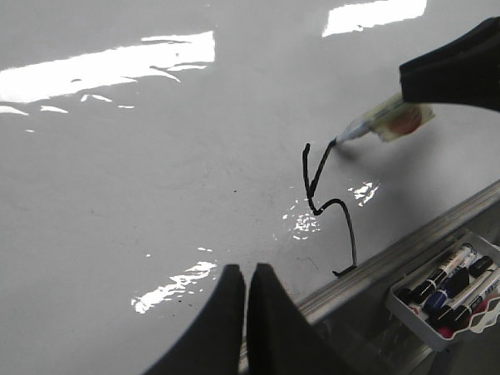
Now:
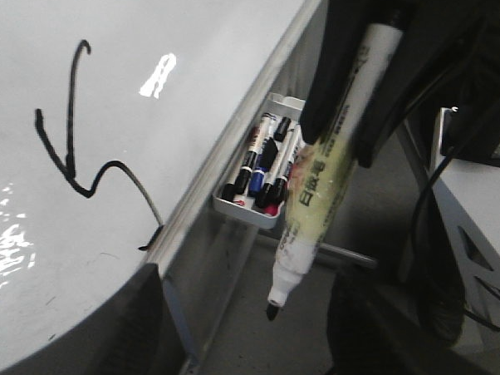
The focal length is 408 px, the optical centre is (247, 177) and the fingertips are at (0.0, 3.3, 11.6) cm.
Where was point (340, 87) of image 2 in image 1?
out of view
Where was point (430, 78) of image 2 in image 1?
out of view
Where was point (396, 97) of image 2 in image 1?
out of view
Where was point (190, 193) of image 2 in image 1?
[386, 254]
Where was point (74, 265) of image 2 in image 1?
[289, 254]
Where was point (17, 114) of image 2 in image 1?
[296, 141]
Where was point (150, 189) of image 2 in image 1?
[357, 233]
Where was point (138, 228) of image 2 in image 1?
[338, 256]
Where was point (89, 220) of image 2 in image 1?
[309, 230]
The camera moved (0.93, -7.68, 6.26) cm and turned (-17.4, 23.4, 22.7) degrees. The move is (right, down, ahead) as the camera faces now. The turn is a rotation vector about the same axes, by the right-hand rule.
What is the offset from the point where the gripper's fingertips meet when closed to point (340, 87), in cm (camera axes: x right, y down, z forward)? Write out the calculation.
Match in image 1: out of view, so can't triangulate
Estimated depth ~ 15.2 cm
Right of the camera = (x - centre x) * depth / focal length = (340 - 247) * 15.2 / 408 = 3.5 cm
Down from the camera = (y - centre y) * depth / focal length = (87 - 177) * 15.2 / 408 = -3.4 cm
From the fingertips = (right, down, depth) - fingertips = (3.5, -3.4, 15.2) - (0.0, 3.3, 11.6) = (3.5, -6.7, 3.6) cm
Would closing now pinch that exact spot? no
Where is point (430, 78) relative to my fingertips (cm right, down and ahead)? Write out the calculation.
Match in image 1: out of view, so can't triangulate
Estimated depth ~ 14.4 cm
Right of the camera = (x - centre x) * depth / focal length = (430 - 247) * 14.4 / 408 = 6.5 cm
Down from the camera = (y - centre y) * depth / focal length = (78 - 177) * 14.4 / 408 = -3.5 cm
From the fingertips = (right, down, depth) - fingertips = (6.5, -3.5, 14.4) - (0.0, 3.3, 11.6) = (6.5, -6.8, 2.8) cm
Would closing now pinch that exact spot? no
